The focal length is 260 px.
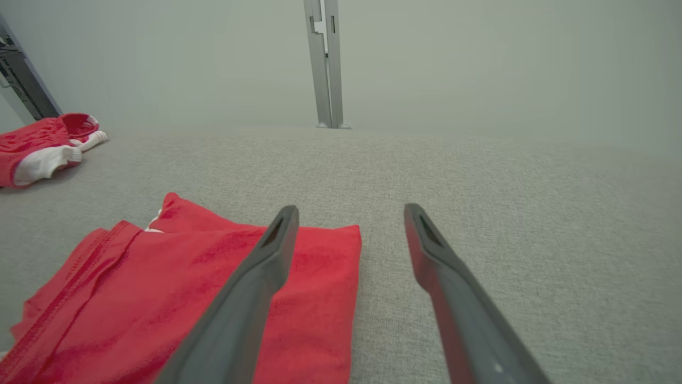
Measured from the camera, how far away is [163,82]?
0.77 meters

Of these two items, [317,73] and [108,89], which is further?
[108,89]

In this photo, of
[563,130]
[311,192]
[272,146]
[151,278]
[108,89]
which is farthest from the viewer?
[108,89]

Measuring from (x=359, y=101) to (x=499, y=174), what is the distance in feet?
1.58

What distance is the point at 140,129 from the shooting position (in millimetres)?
466

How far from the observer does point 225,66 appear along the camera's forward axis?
71.2 centimetres

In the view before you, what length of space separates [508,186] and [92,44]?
109.8 centimetres

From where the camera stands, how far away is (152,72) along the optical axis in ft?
2.48

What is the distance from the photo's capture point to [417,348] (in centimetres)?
15.7

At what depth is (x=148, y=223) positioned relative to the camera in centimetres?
25.2

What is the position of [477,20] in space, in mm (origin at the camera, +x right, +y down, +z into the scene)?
(290, -361, 544)

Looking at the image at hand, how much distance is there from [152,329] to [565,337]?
0.24 meters

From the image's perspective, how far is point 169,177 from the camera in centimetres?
31.5

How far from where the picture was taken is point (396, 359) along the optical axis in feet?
0.50

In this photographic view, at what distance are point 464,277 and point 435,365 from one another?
0.361 ft

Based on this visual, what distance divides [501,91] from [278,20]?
1.831 feet

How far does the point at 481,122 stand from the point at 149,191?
712 mm

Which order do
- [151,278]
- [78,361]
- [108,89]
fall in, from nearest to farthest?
[78,361], [151,278], [108,89]

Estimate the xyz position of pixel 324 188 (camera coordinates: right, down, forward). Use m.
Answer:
(-0.017, -0.003, 0.281)

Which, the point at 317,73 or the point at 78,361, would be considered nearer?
the point at 78,361

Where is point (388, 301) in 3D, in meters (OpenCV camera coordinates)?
(0.033, 0.076, 0.179)

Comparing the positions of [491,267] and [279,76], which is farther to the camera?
[279,76]

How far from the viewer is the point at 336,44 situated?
24.87 inches
